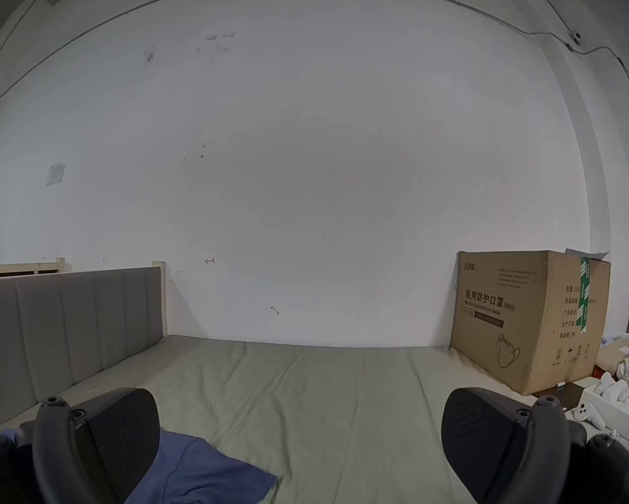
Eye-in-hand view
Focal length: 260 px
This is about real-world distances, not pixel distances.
Pixel (195, 398) is how far from pixel (445, 288)? A rough figure will do. Spell it out. -> One hundred twenty-two centimetres.
Can you see whether pixel (195, 398) or pixel (160, 322) is farther from the camera? -> Pixel (160, 322).
How far away from the viewer does pixel (445, 288) sit? A rough figure will do. Spell it out. -> One hundred twenty-two centimetres.
depth check: pixel (163, 465) beyond pixel (158, 83)? -> Nope.
how far is it pixel (159, 328) to pixel (163, 465)
A rough figure will do. Spell it out. -> Eighty-seven centimetres.
Please tell me the depth of pixel (159, 328) as seen from the camera. A rough figure will do. Spell it out. -> One hundred six centimetres.
Roughly how far is pixel (158, 83) from pixel (229, 138) in the actual scene? A rough figure will do. Spell it out. -> Seventy-two centimetres.
Report the depth value at pixel (229, 138). A rough figure will do. Spell it out. -> One hundred twenty-one centimetres.
